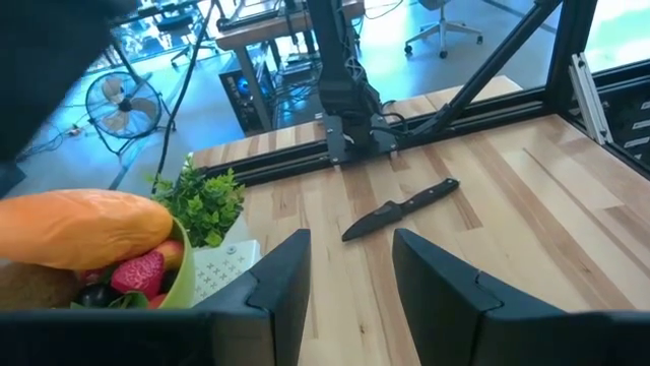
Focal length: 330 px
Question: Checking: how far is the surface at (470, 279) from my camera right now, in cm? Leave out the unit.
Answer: 7.0

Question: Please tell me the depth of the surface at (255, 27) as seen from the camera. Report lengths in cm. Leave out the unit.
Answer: 165.2

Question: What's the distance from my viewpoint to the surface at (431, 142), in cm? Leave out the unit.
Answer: 61.8

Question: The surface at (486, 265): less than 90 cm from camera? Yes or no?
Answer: Yes

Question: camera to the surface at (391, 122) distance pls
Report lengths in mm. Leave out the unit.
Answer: 653

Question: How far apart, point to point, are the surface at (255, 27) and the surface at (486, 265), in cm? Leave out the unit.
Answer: 163.5

